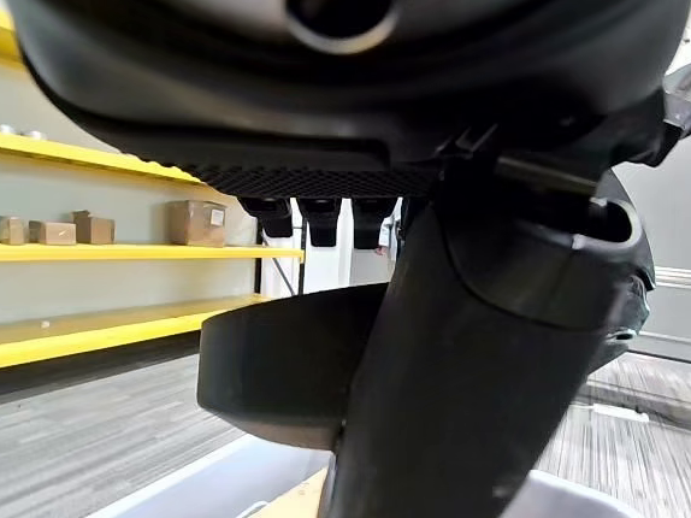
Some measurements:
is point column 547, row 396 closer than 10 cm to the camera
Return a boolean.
True
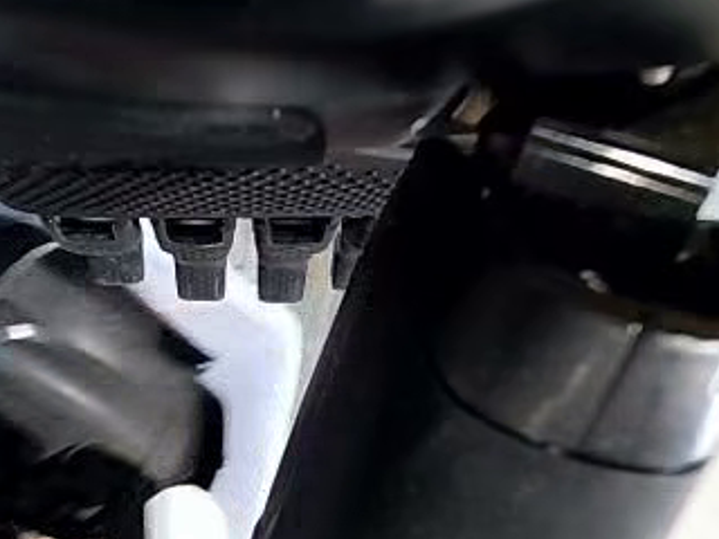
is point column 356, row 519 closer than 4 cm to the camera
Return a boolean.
False
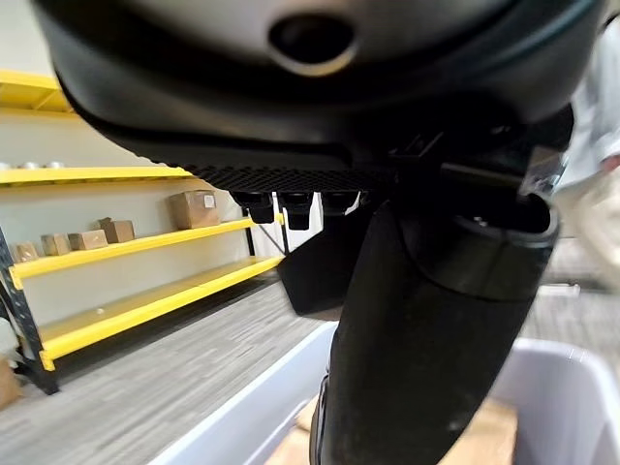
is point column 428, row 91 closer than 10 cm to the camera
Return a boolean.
True
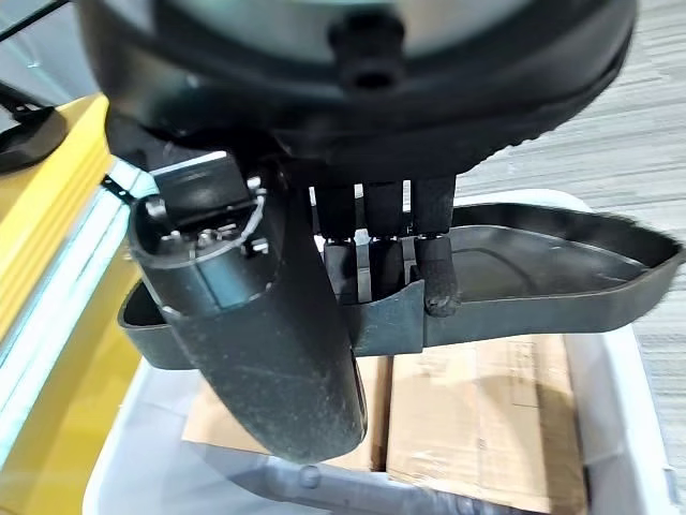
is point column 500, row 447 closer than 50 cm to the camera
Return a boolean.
True
